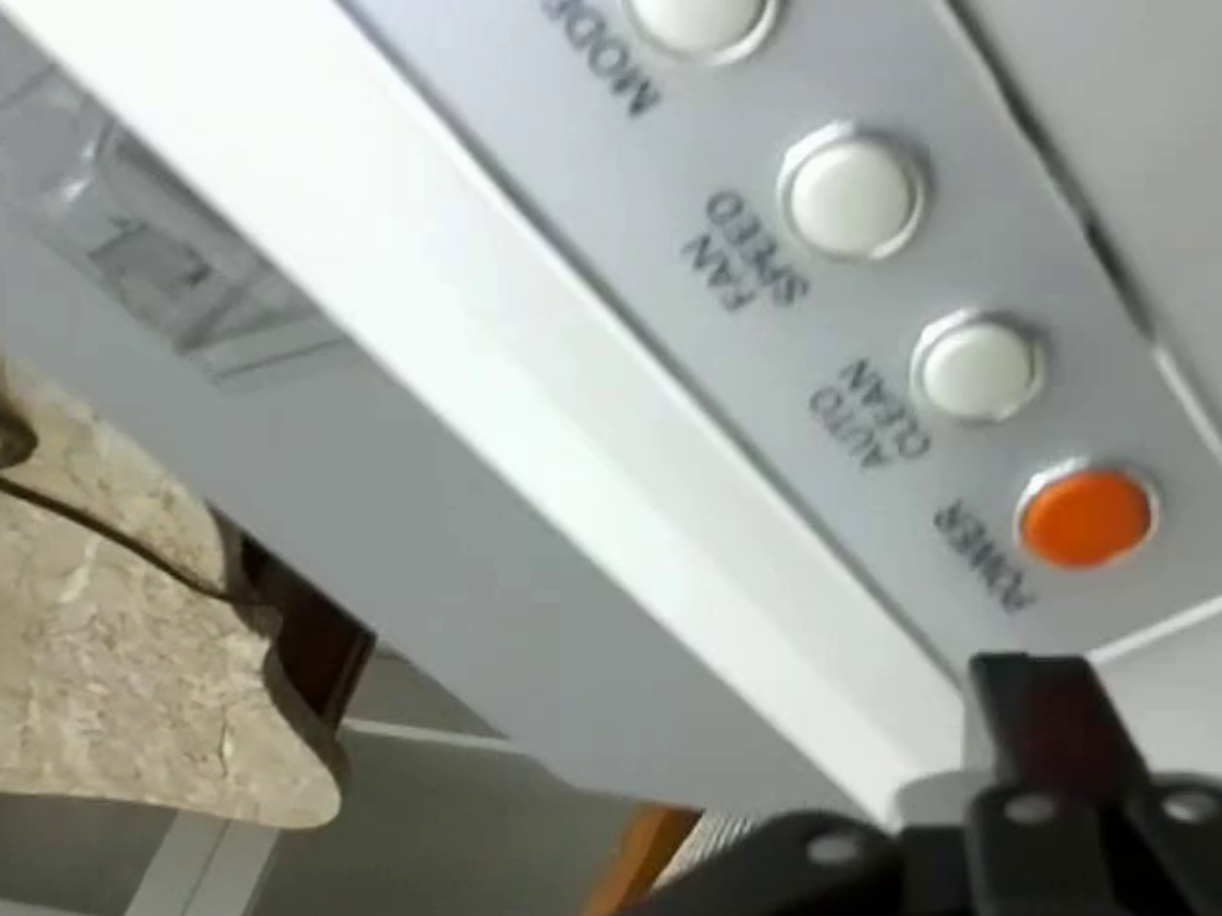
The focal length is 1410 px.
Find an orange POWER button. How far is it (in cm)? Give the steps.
Location: (1084, 520)
Endpoints: (1018, 519), (1151, 519)
Size in the image = 1151 − 1018 = 133 px
True size ≈ 1.6 cm
Distance = focal length × true size / size in the image = 1410 × 1.6 / 133 = 17.0 cm
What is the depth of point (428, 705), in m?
1.493
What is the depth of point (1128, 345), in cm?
15.3
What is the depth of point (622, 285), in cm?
14.8
